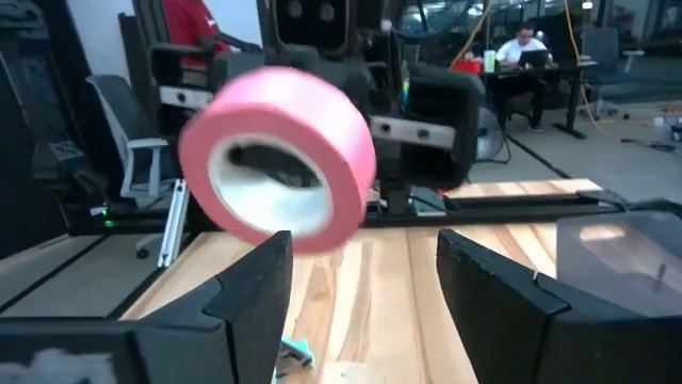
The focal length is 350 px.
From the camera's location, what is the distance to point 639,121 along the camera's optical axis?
4.02 meters

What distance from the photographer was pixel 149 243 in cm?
62.9

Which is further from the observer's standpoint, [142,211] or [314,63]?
[142,211]

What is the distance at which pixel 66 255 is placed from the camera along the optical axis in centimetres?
254.0

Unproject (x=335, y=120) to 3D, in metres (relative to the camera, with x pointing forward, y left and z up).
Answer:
(0.098, 0.001, 0.021)

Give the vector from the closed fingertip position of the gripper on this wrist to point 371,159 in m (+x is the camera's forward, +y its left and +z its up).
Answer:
(0.001, 0.000, 0.029)

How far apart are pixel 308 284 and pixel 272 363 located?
1.314 feet

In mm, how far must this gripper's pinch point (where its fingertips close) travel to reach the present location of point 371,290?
360

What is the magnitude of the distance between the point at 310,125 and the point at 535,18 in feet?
15.06

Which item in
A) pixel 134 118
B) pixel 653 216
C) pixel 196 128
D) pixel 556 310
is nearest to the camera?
pixel 556 310

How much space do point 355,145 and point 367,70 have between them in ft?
0.26

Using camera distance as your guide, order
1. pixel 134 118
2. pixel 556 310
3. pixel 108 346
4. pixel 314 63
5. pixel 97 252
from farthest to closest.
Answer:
1. pixel 97 252
2. pixel 134 118
3. pixel 314 63
4. pixel 556 310
5. pixel 108 346

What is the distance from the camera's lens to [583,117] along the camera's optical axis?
14.512 feet

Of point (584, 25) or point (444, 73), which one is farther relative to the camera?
point (584, 25)

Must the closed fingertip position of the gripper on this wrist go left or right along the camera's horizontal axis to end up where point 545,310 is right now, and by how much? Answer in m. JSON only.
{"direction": "right", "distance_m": 0.026}

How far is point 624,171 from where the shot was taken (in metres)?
2.97

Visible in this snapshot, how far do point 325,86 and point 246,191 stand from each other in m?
0.05

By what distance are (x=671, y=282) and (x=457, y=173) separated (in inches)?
15.89

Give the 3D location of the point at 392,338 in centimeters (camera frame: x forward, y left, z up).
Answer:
(37.2, -5.8, -15.7)

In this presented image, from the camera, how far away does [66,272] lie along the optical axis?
230.8 cm

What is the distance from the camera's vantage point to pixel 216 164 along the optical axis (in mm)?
112

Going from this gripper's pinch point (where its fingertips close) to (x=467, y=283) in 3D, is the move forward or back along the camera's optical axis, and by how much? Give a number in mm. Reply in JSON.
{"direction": "back", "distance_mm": 23}

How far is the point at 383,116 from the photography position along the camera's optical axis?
0.593ft

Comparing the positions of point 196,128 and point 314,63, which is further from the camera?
point 314,63

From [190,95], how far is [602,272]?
0.39m

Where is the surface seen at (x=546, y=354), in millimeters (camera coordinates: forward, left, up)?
(61, -37, -29)

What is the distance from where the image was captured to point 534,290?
0.223 ft
